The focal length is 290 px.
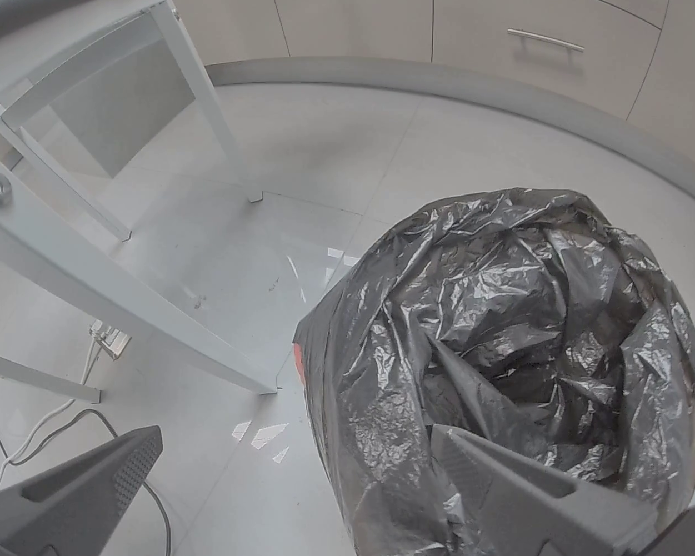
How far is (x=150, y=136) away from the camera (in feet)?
2.431

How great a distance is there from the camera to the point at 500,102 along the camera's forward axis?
2.056 feet

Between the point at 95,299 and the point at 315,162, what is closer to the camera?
the point at 95,299

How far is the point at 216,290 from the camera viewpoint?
17.97 inches

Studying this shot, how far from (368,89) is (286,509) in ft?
3.078

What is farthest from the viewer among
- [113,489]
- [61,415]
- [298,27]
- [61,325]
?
[298,27]

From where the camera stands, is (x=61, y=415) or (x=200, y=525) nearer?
(x=200, y=525)

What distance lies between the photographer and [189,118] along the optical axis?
778 millimetres

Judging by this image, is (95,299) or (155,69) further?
(155,69)

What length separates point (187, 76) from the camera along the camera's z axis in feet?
1.033

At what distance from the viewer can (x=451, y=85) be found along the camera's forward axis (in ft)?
2.107

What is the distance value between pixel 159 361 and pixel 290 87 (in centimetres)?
84.4

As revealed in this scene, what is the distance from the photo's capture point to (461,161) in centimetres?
56.2

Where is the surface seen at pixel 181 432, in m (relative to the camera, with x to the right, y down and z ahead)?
(-0.233, 0.227, 0.338)

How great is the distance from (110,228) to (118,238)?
0.118ft

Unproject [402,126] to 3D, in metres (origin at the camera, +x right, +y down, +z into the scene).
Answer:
(0.136, -0.347, 0.632)

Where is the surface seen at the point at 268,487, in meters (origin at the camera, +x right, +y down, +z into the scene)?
(-0.092, 0.269, 0.304)

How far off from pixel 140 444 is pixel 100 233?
769 mm

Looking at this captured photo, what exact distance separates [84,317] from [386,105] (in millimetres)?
877

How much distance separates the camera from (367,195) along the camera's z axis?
1.751 feet

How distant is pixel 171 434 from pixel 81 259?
1.196 feet

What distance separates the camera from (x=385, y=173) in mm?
559

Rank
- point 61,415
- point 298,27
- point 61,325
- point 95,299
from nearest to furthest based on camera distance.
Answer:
point 95,299
point 61,415
point 61,325
point 298,27
